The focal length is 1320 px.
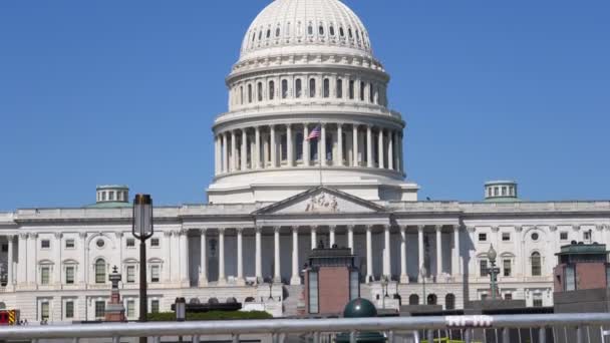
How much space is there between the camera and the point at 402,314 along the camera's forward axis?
74.5 metres

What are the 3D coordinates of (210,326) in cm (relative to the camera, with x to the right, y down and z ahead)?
(-162, 266, 2269)

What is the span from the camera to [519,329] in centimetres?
2531

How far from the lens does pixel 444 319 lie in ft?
75.8

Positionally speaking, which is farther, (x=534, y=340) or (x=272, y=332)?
(x=534, y=340)

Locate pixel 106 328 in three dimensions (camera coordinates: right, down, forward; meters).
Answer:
(-3.35, 2.65, 22.39)

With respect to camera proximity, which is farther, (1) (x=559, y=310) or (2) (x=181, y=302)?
(2) (x=181, y=302)

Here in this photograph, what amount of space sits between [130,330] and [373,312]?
9493 mm

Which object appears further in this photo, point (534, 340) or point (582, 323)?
point (534, 340)

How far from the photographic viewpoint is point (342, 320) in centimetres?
2328

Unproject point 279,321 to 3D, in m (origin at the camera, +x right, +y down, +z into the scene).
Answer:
(-0.44, 2.58, 22.81)

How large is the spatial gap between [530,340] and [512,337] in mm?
2434

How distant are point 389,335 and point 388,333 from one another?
173 mm

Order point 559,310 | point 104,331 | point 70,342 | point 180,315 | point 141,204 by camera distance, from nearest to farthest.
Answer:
point 104,331
point 70,342
point 141,204
point 559,310
point 180,315

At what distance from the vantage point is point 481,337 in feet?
109

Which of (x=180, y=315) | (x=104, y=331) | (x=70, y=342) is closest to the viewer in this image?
(x=104, y=331)

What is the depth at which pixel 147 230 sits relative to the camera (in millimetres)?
35281

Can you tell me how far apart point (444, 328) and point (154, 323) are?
206 inches

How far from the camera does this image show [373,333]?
88.6ft

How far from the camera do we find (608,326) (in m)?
23.6

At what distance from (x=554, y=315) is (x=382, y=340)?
503 centimetres

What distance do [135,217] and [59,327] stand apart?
1333 centimetres

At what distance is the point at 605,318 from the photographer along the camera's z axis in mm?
23031
